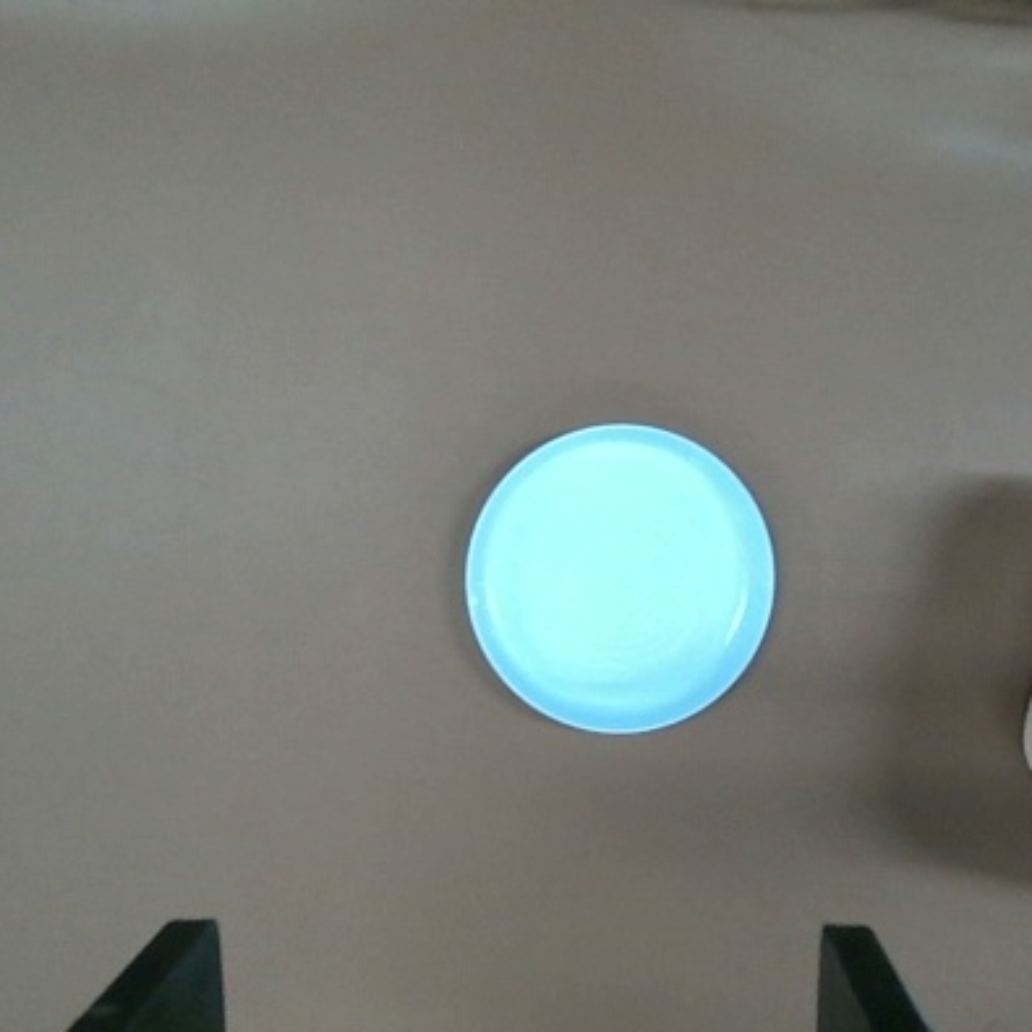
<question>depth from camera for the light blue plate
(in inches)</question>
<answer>~24.6in</answer>
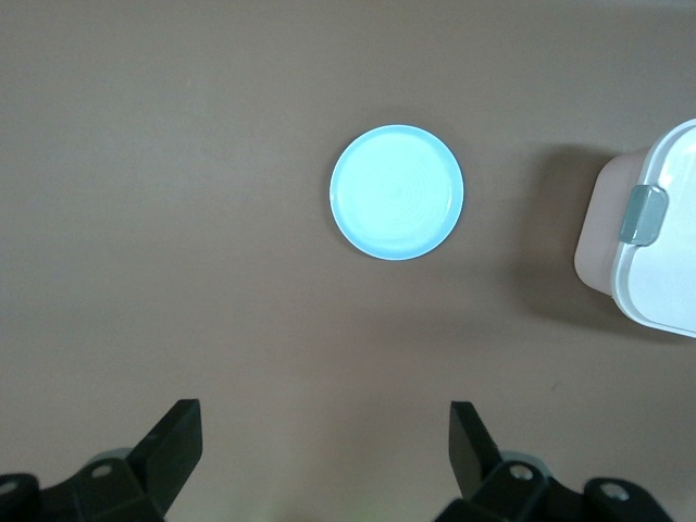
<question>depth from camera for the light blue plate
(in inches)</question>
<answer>~23.5in</answer>
